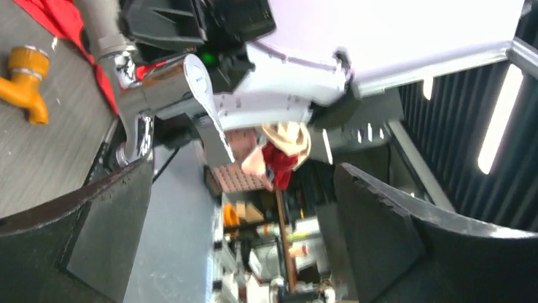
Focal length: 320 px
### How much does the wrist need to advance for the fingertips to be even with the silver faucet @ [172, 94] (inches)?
1.6 in in the pointing direction.

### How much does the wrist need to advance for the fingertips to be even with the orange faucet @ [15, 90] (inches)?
6.3 in in the pointing direction.

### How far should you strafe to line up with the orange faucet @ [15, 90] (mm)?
For the orange faucet @ [15, 90]: 240 mm left.

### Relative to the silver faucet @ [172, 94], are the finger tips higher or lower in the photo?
The finger tips are lower in the photo.

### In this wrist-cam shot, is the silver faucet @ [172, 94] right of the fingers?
no

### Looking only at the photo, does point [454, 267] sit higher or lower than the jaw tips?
In the photo, point [454, 267] appears lower than the jaw tips.

